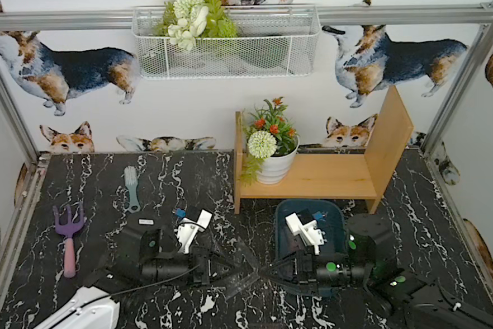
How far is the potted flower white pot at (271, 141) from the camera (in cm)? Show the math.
Edge pixels: (270, 185), (272, 97)
Physical size ≈ 21.3 cm
Apparent size = √((272 - 270)² + (185 - 97)²) = 88 px
Focal length ≈ 420 px
Distance = focal length · physical size / apparent size = 420 · 21.3 / 88 = 101.7 cm
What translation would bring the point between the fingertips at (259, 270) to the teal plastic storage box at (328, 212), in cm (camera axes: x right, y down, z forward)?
19.6, -8.7, 26.8
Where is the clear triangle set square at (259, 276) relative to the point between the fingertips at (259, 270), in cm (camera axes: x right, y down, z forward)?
2.3, 6.0, 23.1
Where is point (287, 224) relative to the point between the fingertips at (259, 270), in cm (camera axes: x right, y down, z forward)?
5.4, -8.0, 2.2
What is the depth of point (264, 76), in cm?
93.1
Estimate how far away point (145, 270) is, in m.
0.681
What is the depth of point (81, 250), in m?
1.035
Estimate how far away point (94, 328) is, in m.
0.560
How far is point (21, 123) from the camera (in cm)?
116.2
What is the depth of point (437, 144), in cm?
123.4
